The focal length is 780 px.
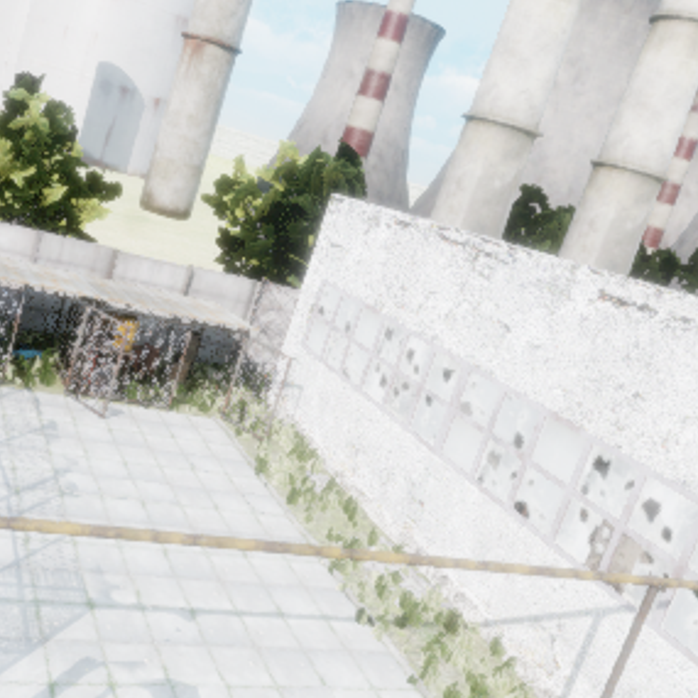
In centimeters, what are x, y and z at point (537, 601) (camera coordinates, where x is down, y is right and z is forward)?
(505, 361, 1747)

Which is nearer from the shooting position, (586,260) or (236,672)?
(236,672)

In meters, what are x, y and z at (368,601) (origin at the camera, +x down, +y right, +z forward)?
(5.47, 0.24, 18.14)

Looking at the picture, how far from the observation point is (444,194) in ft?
104

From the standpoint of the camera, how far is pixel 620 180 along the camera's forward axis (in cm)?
3438

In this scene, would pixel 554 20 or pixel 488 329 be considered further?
pixel 554 20

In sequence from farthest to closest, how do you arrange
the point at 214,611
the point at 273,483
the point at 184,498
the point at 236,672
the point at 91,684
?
1. the point at 273,483
2. the point at 184,498
3. the point at 214,611
4. the point at 236,672
5. the point at 91,684

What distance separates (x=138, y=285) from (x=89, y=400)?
6.63 meters

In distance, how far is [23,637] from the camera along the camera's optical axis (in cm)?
1259

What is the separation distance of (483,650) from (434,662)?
198cm

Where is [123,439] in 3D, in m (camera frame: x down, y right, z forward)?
(2.51, -6.38, 21.37)

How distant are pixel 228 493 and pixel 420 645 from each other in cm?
610

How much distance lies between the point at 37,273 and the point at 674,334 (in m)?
17.3

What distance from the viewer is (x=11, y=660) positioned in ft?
39.5

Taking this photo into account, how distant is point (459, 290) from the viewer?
68.7 ft

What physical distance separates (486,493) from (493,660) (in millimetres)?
3453

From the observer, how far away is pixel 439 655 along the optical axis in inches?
657

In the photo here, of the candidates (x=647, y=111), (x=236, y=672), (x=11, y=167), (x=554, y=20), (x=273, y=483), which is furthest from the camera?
(x=647, y=111)

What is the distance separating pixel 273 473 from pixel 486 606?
7013 mm

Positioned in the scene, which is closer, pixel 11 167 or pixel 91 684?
pixel 91 684

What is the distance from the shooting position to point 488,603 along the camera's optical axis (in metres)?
18.5

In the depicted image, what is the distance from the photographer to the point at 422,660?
651 inches

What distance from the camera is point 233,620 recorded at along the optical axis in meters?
15.4
